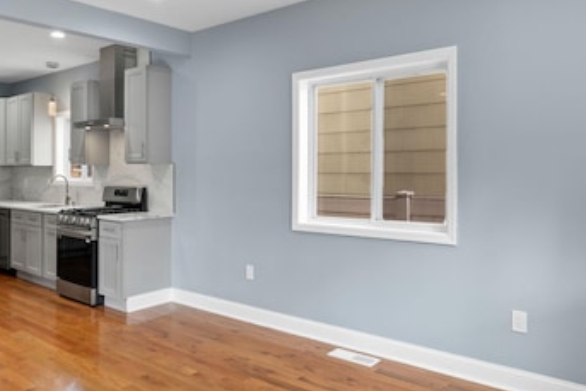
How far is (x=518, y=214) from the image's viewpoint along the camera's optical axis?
10.4ft

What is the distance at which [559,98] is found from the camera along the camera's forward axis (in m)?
3.03

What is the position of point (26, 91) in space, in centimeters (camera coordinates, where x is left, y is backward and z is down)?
(392, -732, -153)

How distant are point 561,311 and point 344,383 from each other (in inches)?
51.3

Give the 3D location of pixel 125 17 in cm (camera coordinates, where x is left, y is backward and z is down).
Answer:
(145, -433, -153)

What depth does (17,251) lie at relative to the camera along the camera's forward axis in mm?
6123

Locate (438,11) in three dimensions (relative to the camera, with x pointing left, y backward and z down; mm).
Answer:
(-931, -3421, -1201)

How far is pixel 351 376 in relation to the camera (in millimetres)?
3435

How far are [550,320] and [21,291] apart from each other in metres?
5.10

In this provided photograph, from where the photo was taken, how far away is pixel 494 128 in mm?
3248

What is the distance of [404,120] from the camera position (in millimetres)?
3886

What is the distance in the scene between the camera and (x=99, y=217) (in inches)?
193

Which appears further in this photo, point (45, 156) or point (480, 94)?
point (45, 156)

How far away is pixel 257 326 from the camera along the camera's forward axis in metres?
4.43

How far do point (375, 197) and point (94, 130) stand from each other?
3.48 m

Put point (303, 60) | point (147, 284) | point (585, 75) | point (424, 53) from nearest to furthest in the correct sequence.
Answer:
point (585, 75) < point (424, 53) < point (303, 60) < point (147, 284)

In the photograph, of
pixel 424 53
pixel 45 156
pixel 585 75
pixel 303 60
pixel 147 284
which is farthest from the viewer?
pixel 45 156

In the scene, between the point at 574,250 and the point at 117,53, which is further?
the point at 117,53

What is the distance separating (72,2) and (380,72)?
244 cm

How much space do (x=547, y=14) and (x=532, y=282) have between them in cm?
153

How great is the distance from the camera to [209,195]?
4836mm

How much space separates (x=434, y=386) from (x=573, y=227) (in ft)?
4.02

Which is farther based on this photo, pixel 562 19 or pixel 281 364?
pixel 281 364
